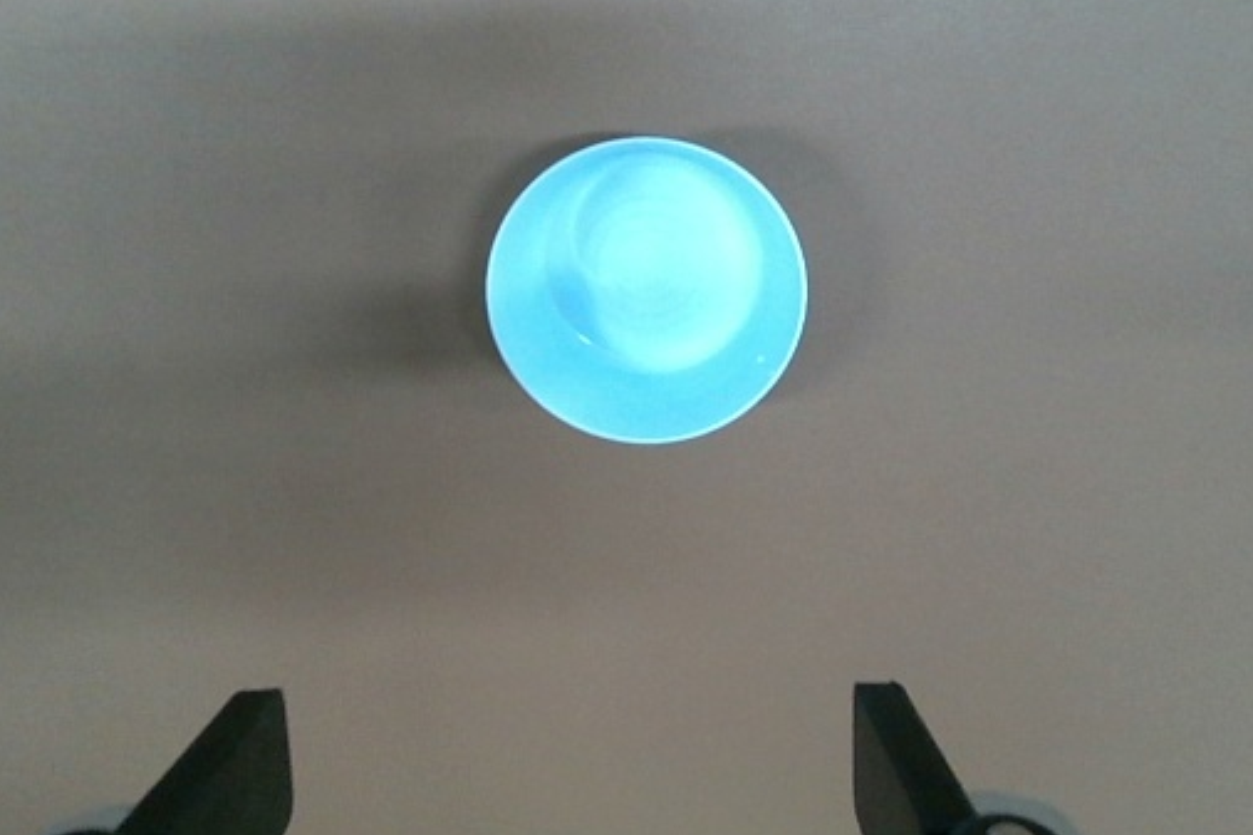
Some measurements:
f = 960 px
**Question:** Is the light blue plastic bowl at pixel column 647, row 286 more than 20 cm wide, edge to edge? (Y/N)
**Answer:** N

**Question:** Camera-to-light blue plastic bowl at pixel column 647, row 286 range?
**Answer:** Depth: 39.1 cm.

